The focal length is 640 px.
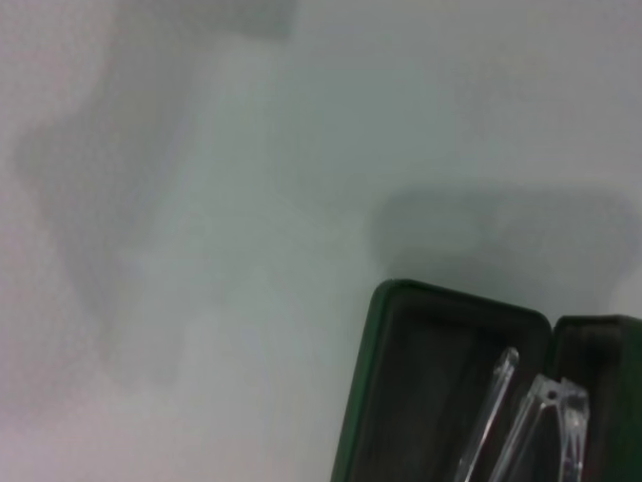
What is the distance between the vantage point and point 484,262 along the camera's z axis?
0.806 feet

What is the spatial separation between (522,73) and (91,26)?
0.160 metres

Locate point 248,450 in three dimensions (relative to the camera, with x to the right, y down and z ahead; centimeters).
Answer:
(-2.5, 7.2, 22.2)

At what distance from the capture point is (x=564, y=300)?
0.254 metres

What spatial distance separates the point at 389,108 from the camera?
0.238 m

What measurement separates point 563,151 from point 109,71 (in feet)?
0.567

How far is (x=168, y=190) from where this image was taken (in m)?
0.216

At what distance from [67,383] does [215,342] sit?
0.048 m

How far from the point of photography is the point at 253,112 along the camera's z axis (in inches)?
8.83

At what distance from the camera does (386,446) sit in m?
0.223

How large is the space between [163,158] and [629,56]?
194 millimetres

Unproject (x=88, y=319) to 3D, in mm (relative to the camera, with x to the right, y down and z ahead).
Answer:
(-75, 25, 210)

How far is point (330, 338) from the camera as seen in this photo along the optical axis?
0.229m

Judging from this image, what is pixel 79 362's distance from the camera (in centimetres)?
20.9

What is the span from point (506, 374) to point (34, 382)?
161 millimetres

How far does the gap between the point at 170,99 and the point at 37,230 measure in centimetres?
6.0

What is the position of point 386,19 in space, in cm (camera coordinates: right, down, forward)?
(2.4, -8.3, 24.0)

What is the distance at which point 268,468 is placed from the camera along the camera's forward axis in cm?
22.3
